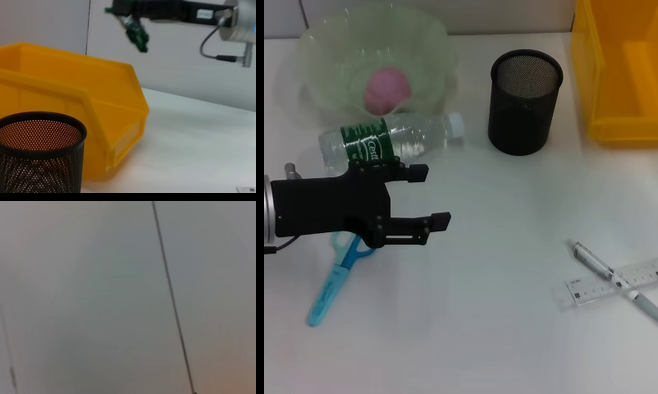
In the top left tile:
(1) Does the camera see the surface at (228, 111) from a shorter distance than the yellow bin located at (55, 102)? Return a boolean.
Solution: False
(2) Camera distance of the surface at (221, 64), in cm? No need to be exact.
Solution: ~77 centimeters.
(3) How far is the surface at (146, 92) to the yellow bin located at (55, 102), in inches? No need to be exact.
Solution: ~16 inches.
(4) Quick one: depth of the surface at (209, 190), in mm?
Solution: ~457 millimeters.
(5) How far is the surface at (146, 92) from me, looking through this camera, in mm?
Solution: ~797 millimeters.
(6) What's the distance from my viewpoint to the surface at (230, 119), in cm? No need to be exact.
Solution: ~70 centimeters.
